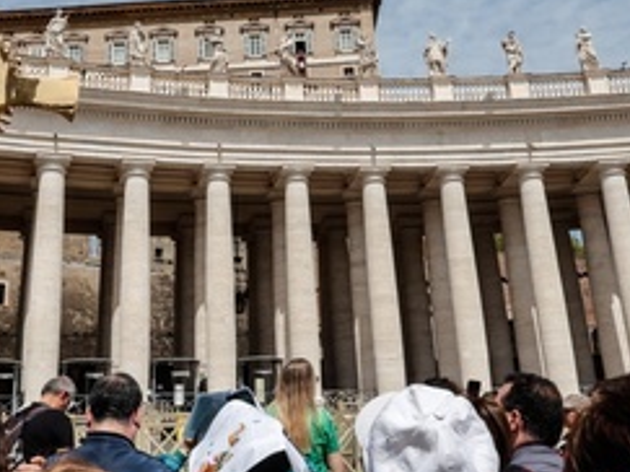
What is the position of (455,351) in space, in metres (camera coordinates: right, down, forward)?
(5.08, 4.19, 29.66)

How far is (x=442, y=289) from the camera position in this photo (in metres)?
29.7

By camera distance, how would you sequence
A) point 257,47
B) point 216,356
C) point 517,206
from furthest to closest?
point 257,47 → point 517,206 → point 216,356

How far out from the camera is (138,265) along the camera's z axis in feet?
86.1

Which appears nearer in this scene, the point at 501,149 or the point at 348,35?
the point at 501,149

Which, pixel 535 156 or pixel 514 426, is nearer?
pixel 514 426

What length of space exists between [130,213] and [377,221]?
893 centimetres

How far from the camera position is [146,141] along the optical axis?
88.9ft

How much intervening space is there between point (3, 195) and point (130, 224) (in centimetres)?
705

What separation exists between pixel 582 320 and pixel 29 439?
30.4 metres

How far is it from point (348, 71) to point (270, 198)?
24011mm

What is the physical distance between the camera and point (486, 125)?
1180 inches

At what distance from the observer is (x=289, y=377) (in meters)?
7.02

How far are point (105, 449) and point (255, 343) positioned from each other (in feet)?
88.0

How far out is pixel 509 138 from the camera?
3003 centimetres

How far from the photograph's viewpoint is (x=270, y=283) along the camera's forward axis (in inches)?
1272

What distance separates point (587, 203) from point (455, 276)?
709 centimetres

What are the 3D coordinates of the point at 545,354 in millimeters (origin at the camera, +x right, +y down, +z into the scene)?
(8003, 4062, 28456)

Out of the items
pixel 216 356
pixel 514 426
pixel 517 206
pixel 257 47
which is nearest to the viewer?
pixel 514 426

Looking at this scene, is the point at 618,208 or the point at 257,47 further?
the point at 257,47

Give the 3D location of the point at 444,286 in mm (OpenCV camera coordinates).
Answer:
(4731, 1812, 29603)

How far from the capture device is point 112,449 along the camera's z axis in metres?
5.11

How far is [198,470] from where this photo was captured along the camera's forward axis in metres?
4.20
